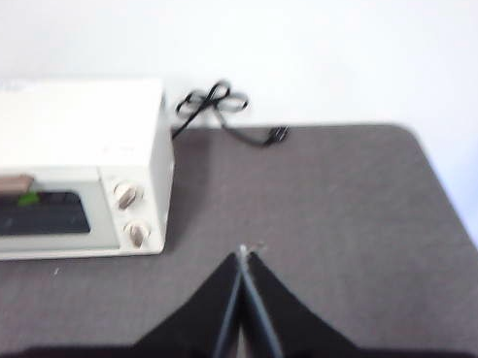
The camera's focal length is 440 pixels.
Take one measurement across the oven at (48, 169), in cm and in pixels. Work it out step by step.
Physical size ≈ 27.1 cm
Edges: (48, 80), (49, 257)
Size in the image = √((49 - 48)² + (257 - 80)²) = 177 px
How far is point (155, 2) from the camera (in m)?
0.78
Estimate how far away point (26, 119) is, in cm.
61.2
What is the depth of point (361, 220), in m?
0.76
